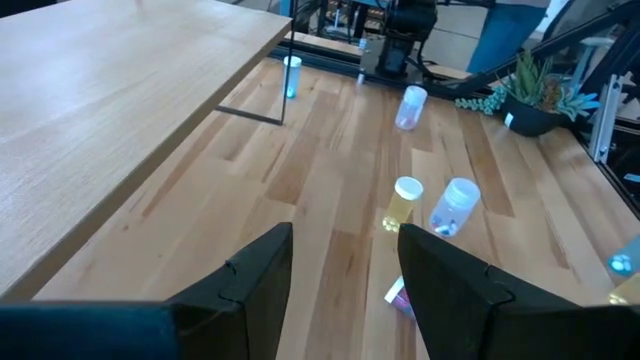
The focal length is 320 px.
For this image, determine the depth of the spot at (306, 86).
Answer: Approx. 581 mm
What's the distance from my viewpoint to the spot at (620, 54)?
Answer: Approx. 531 mm
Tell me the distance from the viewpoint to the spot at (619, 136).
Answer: Approx. 605 mm
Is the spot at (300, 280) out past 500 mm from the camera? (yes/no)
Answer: No
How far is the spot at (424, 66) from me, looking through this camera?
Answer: Approx. 644 mm
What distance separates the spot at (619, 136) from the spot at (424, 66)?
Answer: Approx. 388 mm
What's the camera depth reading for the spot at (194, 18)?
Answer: Approx. 329 mm
